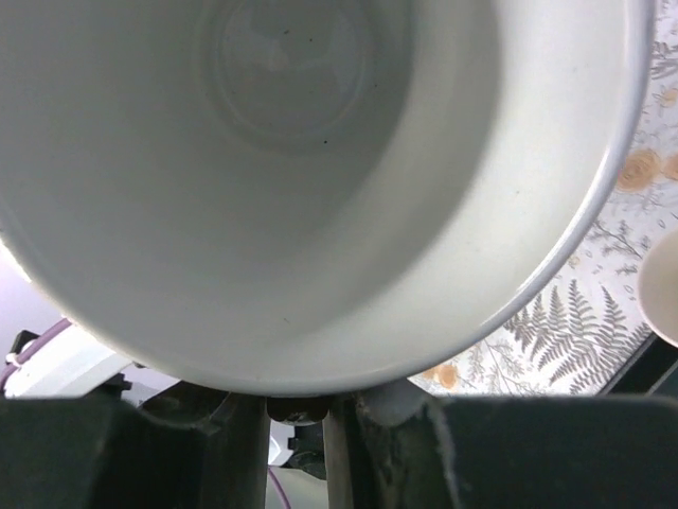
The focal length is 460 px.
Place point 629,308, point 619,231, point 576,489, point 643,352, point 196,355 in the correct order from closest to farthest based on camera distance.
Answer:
point 576,489, point 196,355, point 643,352, point 629,308, point 619,231

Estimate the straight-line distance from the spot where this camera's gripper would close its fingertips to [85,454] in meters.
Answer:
0.11

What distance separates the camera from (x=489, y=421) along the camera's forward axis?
1.53 inches

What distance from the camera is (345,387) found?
8.4cm

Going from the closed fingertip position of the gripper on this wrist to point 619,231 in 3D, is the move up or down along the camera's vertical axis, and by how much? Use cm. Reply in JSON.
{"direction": "up", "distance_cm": 4.0}

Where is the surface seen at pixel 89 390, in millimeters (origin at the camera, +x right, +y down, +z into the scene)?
(-218, 119, 379)

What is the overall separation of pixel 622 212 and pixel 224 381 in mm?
450

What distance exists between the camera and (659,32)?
457mm

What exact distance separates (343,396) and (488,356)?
0.46 m

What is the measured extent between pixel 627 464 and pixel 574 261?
1.552ft

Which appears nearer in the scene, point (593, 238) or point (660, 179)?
point (660, 179)

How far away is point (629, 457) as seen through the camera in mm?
32

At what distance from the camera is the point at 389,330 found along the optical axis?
93 mm

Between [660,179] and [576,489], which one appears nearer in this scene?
[576,489]

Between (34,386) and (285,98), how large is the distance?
36.3cm

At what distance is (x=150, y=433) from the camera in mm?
45

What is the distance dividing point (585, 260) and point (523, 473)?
0.47m

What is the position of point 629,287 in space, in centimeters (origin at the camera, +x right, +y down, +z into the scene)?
(24.5, 2.8, 40.8)

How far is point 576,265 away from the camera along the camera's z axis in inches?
17.95

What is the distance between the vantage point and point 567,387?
0.43m

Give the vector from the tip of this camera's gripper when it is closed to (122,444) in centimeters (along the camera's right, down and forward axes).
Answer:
(-0.6, -0.3, -10.8)

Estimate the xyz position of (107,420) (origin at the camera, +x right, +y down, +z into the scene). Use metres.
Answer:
(-0.020, 0.014, 0.038)

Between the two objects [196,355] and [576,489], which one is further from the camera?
[196,355]

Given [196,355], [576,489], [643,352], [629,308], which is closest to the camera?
[576,489]

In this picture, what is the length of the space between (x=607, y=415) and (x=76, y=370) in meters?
0.41

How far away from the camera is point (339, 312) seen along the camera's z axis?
0.10 meters

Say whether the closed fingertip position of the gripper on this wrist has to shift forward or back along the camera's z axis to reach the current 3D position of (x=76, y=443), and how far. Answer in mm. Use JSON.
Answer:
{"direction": "back", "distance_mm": 113}
